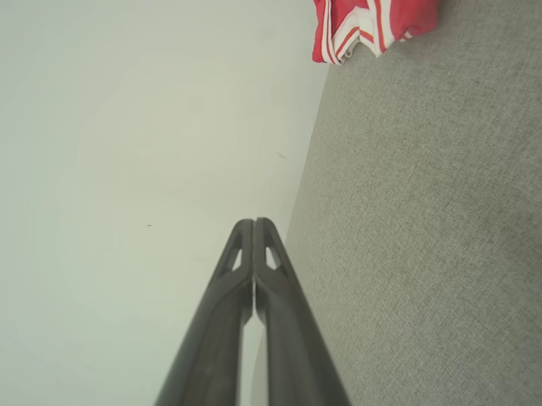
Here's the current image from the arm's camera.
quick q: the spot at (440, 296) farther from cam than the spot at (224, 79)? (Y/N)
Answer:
N
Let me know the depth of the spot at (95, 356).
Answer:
Approximately 0.801 m
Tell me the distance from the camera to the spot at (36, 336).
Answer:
Approximately 0.790 m
